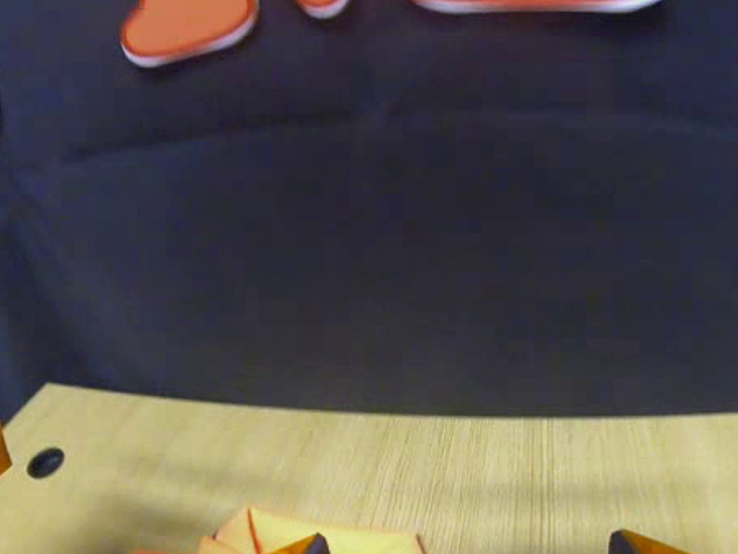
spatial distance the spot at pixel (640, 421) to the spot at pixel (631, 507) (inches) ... 4.2
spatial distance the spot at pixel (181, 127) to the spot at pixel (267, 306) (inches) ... 7.3
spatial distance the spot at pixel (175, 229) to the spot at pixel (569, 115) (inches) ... 12.5
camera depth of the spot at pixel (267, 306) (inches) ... 17.7
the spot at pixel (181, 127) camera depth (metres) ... 0.359
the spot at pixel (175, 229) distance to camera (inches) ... 16.7
